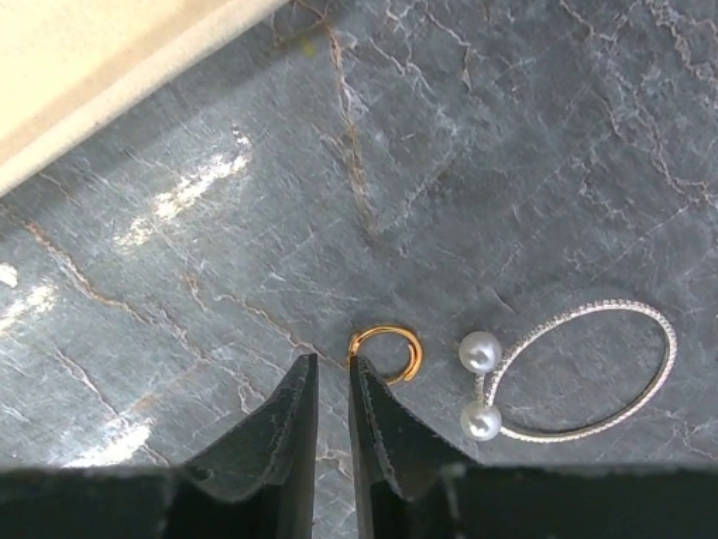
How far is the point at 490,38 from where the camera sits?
120mm

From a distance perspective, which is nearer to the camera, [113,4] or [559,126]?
[113,4]

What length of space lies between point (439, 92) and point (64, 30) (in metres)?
0.079

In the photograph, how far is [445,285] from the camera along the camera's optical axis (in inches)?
5.86

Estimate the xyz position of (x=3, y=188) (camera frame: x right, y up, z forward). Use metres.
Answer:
(-0.066, 0.015, 0.100)

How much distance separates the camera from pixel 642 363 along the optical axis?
164mm

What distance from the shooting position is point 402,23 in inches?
4.62

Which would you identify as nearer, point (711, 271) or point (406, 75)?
point (406, 75)

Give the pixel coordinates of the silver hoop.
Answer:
[480,353]

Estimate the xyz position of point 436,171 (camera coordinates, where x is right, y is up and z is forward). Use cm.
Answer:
(1.8, 2.3, 13.3)

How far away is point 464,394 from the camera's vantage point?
168mm

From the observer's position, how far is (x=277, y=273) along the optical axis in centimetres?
14.5

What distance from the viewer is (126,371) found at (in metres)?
0.159

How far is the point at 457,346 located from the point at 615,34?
3.38 inches

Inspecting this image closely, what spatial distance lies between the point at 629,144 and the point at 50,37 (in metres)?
0.129

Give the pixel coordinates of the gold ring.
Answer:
(385, 329)

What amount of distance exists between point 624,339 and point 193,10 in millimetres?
140

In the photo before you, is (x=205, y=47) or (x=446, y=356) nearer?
(x=205, y=47)

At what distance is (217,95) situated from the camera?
12.3 cm
